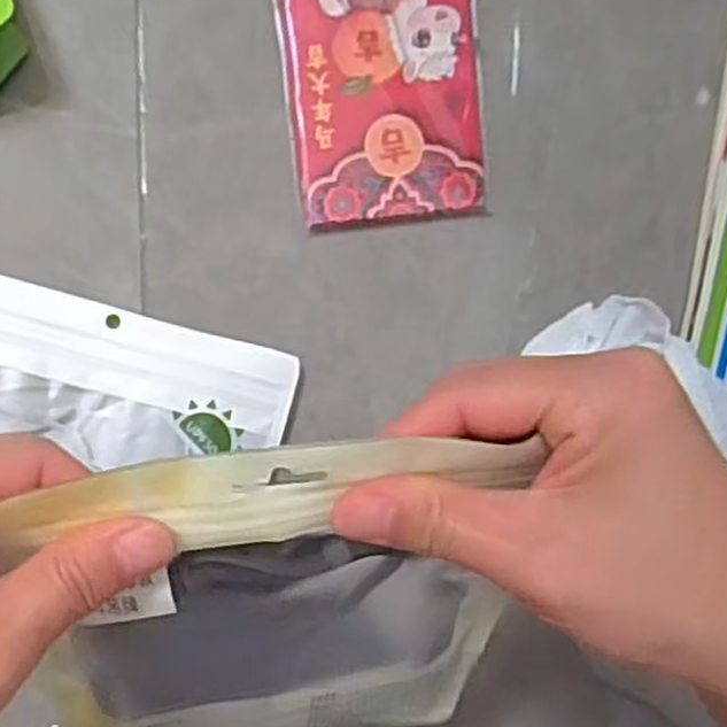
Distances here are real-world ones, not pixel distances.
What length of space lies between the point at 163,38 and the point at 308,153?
3.48 inches

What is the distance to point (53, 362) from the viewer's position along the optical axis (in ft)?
1.419

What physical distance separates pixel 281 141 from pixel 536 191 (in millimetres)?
132

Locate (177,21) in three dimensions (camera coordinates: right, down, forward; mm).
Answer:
(-94, -158, 466)

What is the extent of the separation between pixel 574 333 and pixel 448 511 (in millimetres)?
279

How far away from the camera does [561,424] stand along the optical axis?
21.9cm

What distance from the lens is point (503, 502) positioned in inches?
8.88

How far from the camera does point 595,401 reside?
8.51 inches

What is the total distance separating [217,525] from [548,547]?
8.4cm

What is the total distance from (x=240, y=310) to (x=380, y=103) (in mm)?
120

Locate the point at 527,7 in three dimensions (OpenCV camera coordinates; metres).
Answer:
(0.076, -0.165, 0.494)

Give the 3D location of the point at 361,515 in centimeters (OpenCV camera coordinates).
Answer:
(-0.1, 4.1, 22.3)

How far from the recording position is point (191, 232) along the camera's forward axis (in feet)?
1.506

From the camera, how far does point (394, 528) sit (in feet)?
0.737

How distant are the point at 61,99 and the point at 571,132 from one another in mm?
256

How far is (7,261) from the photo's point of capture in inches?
17.29

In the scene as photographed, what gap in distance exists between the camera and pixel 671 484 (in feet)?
0.710

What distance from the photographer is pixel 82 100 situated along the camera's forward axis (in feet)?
1.485
